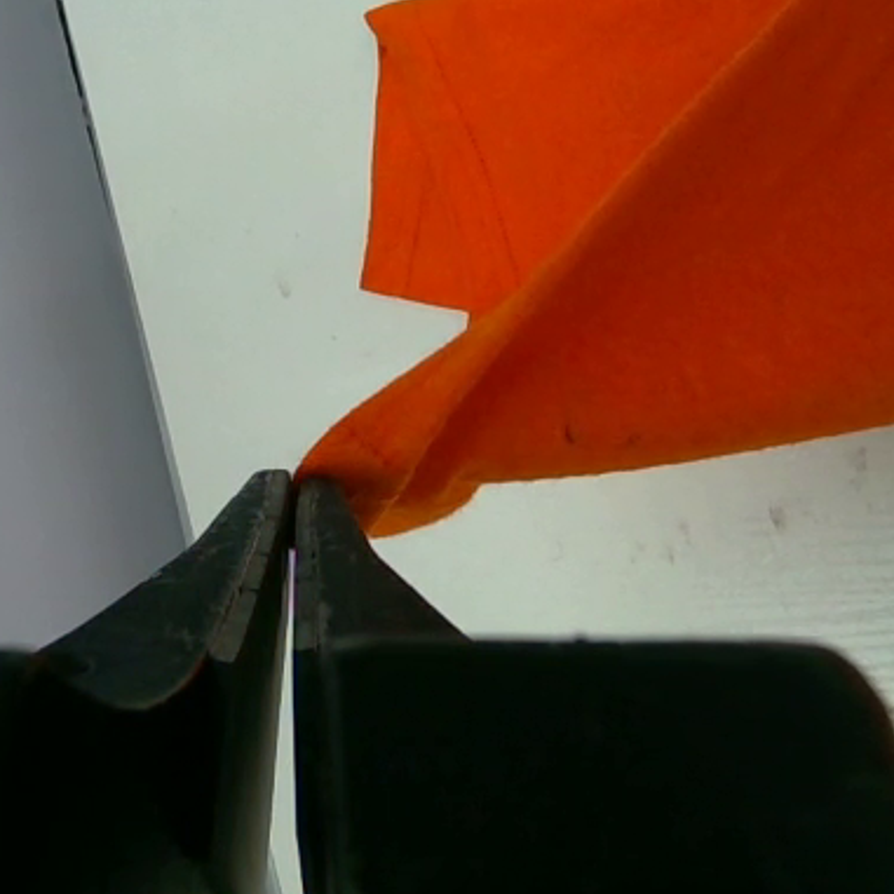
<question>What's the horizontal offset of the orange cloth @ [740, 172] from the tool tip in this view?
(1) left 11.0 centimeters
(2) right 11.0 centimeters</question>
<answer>2</answer>
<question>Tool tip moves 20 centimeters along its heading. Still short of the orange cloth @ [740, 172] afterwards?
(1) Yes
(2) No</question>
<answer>2</answer>
